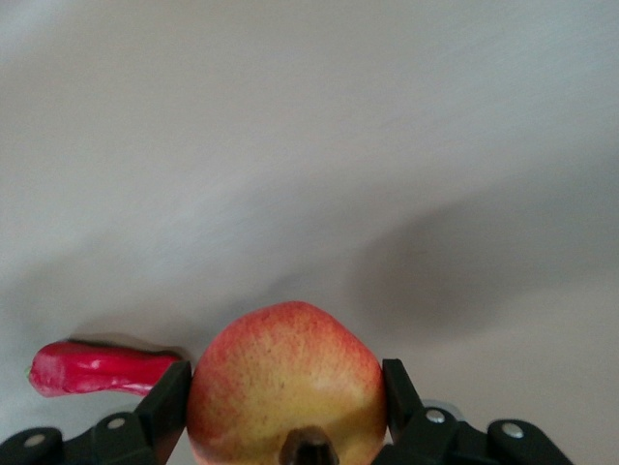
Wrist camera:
From where this photo was taken, how far away is the surface at (400, 408)? Answer in a sentence.
Answer: In camera coordinates, the surface at (400, 408) has a depth of 118 mm.
the depth at the fruit at (285, 384)? Tell me briefly.
Answer: The depth of the fruit at (285, 384) is 118 mm.
Would the surface at (227, 64) be more than 310 mm from the camera in this shot?
Answer: no
Which sits closer to the camera, the surface at (5, 128) or the surface at (192, 105), in this frame? Answer in a sentence.
Answer: When the surface at (5, 128) and the surface at (192, 105) are compared by distance to the camera, the closer is the surface at (192, 105).
The surface at (597, 187) or the surface at (204, 383), farther from camera? Answer in a sentence.
Answer: Comparing the surface at (204, 383) and the surface at (597, 187), the more distant object is the surface at (597, 187).
